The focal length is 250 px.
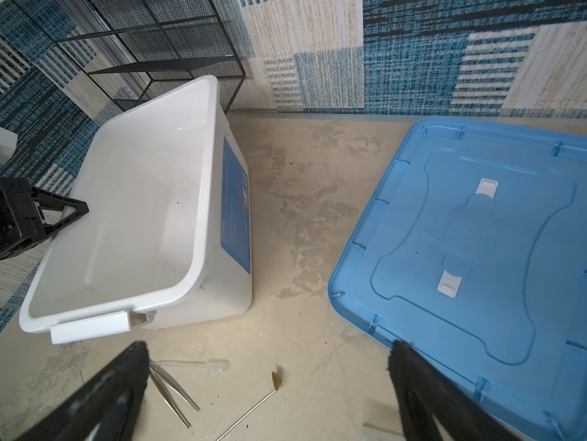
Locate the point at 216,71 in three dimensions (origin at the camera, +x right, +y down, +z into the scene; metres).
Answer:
(-0.173, -0.309, 0.531)

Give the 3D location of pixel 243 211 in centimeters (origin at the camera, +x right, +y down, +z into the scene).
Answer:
(-7.8, -1.2, 37.2)

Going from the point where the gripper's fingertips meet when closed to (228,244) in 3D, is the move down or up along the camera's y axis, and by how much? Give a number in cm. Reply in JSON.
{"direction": "up", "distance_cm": 2.3}

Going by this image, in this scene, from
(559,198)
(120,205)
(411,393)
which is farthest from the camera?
(120,205)

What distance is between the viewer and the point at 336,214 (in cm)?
39.9

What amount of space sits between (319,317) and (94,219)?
0.347 metres

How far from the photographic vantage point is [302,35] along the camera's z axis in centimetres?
43.7

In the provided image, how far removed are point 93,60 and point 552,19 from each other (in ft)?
2.884

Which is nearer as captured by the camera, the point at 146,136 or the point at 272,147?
the point at 146,136

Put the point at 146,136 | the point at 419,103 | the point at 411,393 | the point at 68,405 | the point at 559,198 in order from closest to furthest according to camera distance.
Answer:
1. the point at 68,405
2. the point at 411,393
3. the point at 559,198
4. the point at 146,136
5. the point at 419,103

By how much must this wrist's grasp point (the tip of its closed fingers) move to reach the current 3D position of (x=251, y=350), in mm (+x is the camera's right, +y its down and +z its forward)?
(-49, 116, 242)

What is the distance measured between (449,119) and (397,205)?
158mm

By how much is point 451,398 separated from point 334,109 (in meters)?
0.533

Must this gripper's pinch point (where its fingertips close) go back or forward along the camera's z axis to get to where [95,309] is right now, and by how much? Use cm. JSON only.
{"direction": "forward", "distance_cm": 12.2}

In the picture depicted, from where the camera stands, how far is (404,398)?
90 mm

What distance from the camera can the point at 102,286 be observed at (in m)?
0.327

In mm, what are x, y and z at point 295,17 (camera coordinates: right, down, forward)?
(2, -321, 417)

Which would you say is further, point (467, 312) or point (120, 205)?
point (120, 205)

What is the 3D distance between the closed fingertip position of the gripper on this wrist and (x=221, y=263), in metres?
0.183

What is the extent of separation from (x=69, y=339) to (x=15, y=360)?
0.420m

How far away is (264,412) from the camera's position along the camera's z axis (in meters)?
0.300

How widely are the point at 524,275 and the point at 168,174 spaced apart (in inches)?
21.04

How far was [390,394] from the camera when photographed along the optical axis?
282mm

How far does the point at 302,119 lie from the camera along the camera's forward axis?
52.7cm

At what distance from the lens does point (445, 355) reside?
283mm

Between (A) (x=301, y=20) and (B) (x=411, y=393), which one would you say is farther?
(A) (x=301, y=20)

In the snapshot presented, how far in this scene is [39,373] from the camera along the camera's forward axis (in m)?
0.402
